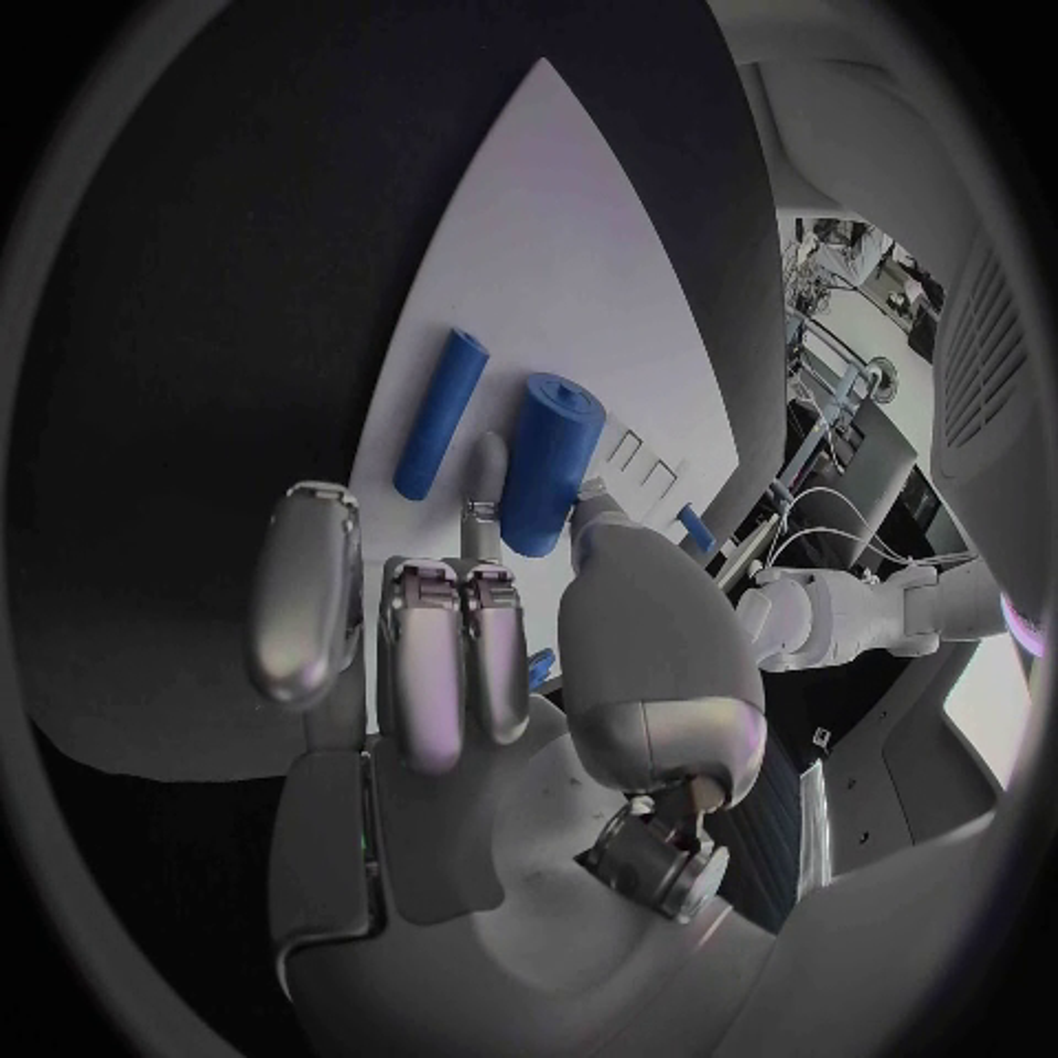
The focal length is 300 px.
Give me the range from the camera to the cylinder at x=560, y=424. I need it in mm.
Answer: 96
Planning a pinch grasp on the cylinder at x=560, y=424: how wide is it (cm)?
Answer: 2.7
